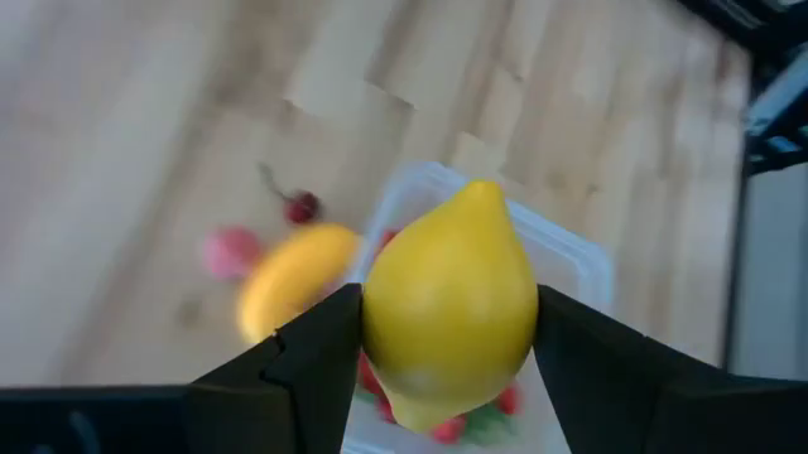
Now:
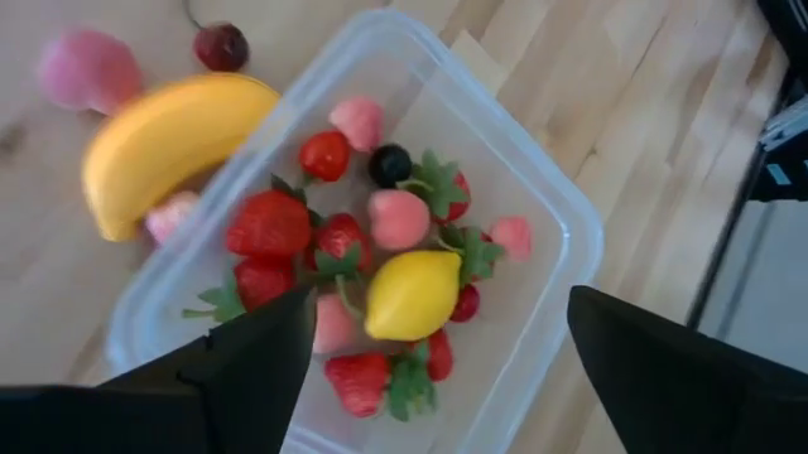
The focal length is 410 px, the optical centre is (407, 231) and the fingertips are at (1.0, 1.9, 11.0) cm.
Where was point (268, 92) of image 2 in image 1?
[347, 233]
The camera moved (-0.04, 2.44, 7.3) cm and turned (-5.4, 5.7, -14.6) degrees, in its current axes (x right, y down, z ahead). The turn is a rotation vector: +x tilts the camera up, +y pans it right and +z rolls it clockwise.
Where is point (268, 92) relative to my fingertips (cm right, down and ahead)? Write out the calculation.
Match in image 1: (347, 233)
Lens distortion: small
Corrected for the turn = (347, 233) rotated by (5.4, -5.7, 14.6) degrees = (311, 173)
Shift in y = 173 - 92 = 81 px
Pixels from centre = 173 - 231 = -58 px
Depth = (focal length * move down - pixels from centre * move ahead) / shift = (410 * 2.44 - (-58) * 7.3) / 81 = (1000.4 - (-423.4)) / 81 = 1423.8 / 81 = 17.6 cm
Right of the camera = (x - centre x) * depth / focal length = (268 - 407) * 17.6 / 410 = -6.0 cm
Down from the camera = (y - centre y) * depth / focal length = (92 - 231) * 17.6 / 410 = -6.0 cm
Offset = (right, down, depth) - fingertips = (-6.0, -6.0, 17.6) - (1.0, 1.9, 11.0) = (-7.0, -7.9, 6.6) cm
Between the fingers? no
